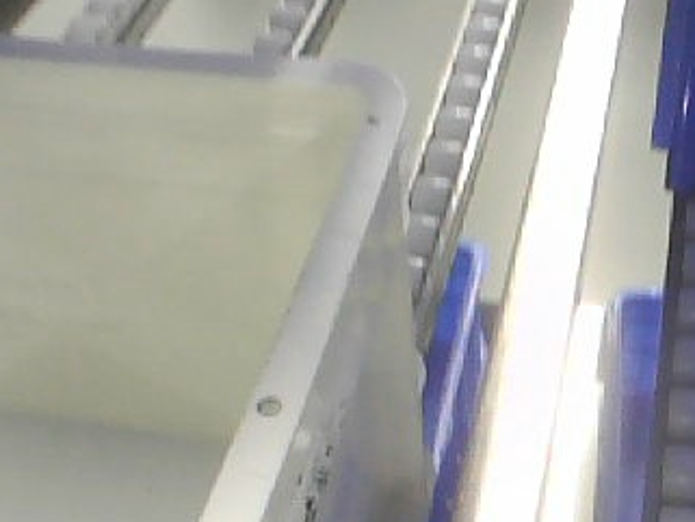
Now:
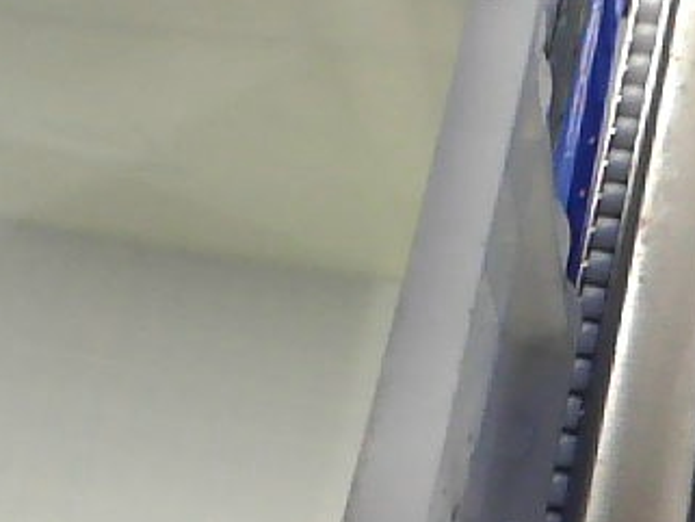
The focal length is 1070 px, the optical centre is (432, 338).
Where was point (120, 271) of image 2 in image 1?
[43, 440]
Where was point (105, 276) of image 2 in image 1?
[28, 443]
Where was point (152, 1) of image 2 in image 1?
[130, 162]
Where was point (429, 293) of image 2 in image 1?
[320, 275]
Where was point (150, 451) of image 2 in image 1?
out of view
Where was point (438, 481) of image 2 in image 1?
[318, 381]
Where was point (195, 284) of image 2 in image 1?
[109, 450]
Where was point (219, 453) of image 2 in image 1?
out of view
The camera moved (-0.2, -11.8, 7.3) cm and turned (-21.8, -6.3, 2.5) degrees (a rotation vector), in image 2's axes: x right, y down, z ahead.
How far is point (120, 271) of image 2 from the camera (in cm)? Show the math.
Same point in image 1: (43, 440)
Lens distortion: small
With the camera's turn undone = (43, 440) rotated by (21.8, 6.3, -2.5) degrees = (158, 42)
Parallax in y = 42 - 271 = -229 px
Pixels from centre = 42 - 338 = -296 px
Depth = (focal length * move down - pixels from centre * move ahead) / parallax = (1070 * (-11.8) - (-296) * 7.3) / (-229) = (-12626 - (-2160.8)) / (-229) = -10465.2 / (-229) = 45.7 cm
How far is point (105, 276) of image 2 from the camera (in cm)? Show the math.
Same point in image 1: (28, 443)
Lens distortion: small
With the camera's turn undone = (28, 443) rotated by (21.8, 6.3, -2.5) degrees = (144, 46)
Parallax in y = 46 - 276 = -230 px
Pixels from centre = 46 - 338 = -292 px
Depth = (focal length * move down - pixels from centre * move ahead) / parallax = (1070 * (-11.8) - (-292) * 7.3) / (-230) = (-12626 - (-2131.6)) / (-230) = -10494.4 / (-230) = 45.6 cm
